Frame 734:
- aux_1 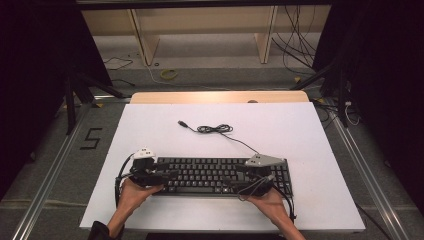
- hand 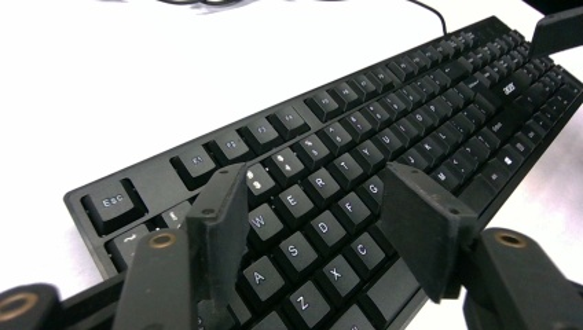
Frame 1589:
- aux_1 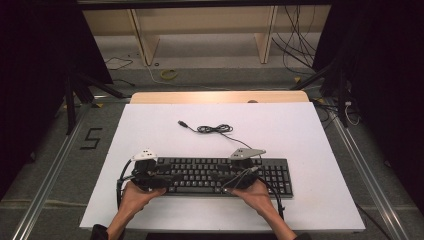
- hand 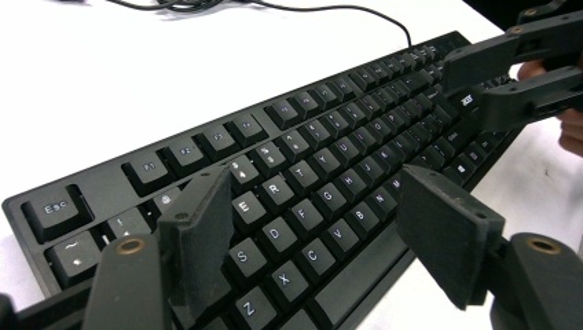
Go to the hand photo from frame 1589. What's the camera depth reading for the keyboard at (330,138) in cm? 18.5 centimeters
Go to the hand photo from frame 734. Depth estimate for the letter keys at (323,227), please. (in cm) 13.8 centimeters
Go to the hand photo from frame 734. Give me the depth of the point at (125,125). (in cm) 16.1 centimeters
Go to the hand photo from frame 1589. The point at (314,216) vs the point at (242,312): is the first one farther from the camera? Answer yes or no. yes
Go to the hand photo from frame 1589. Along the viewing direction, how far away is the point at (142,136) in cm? 16.8 centimeters
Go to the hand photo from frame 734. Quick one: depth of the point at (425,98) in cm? 21.2 centimeters
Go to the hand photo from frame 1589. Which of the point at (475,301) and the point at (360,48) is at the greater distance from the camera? the point at (360,48)
